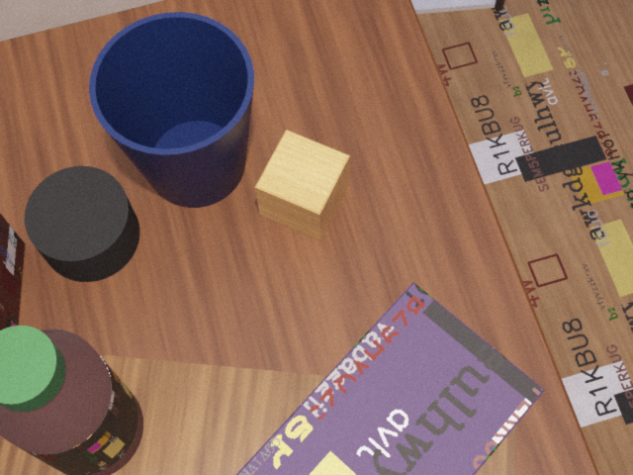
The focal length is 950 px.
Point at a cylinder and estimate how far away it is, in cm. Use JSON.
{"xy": [82, 224], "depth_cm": 47.5}
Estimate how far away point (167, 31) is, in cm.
46.5
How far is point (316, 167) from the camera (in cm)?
47.8
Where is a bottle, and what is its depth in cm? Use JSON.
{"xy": [65, 403], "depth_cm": 37.0}
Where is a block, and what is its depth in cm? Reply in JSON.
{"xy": [303, 184], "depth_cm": 47.5}
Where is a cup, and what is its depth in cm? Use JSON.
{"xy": [177, 104], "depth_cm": 51.2}
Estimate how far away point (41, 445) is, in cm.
37.8
